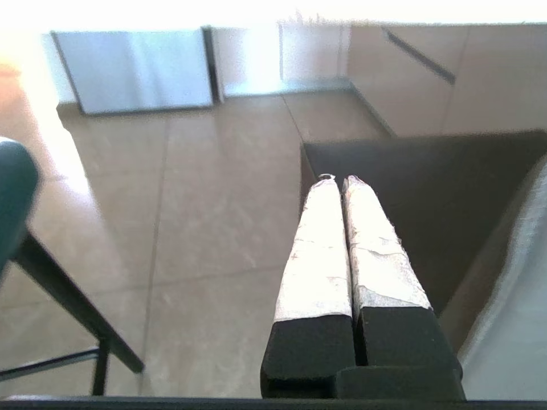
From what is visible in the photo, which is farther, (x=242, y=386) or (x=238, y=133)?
(x=238, y=133)

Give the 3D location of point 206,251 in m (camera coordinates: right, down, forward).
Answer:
(-0.206, 0.146, 1.183)

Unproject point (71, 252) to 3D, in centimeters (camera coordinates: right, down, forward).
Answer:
(-61.1, 14.5, 117.7)

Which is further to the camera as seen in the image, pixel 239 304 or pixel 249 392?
pixel 239 304

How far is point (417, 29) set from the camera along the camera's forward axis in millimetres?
1193

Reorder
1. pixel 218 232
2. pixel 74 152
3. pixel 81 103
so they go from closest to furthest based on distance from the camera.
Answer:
pixel 218 232, pixel 74 152, pixel 81 103

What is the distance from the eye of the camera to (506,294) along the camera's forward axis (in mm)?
144

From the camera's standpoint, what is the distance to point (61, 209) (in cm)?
134.1

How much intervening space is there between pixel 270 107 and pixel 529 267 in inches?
77.09

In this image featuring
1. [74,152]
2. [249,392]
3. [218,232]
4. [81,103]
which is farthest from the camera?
[81,103]

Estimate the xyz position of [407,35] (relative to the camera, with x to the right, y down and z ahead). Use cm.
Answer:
(46.8, -59.3, 125.2)

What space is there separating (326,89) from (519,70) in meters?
1.450

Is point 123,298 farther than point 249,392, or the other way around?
point 123,298

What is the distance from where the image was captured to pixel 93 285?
1.078 metres

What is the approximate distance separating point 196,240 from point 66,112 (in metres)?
1.158

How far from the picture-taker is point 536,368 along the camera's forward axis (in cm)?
18.8

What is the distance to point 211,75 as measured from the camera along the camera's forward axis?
79.53 inches

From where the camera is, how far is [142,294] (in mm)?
1055

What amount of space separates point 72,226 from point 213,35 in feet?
3.834

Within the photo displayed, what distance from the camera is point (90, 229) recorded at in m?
1.259

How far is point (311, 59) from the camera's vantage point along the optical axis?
2.064 metres

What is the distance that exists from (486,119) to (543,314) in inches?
36.61

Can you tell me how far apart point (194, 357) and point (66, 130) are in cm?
134.2
